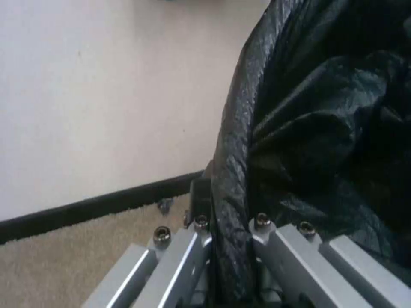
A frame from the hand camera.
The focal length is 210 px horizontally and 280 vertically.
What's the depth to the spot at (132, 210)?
approx. 58 centimetres
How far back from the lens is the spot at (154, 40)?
approx. 40 centimetres
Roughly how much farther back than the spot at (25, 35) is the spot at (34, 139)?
approx. 9 centimetres
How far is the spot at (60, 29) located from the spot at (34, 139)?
approx. 19 centimetres
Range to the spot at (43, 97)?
approx. 38 centimetres
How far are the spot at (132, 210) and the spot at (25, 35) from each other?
approx. 37 centimetres
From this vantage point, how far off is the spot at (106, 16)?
approx. 35 centimetres
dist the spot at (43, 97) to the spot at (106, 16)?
approx. 17 centimetres
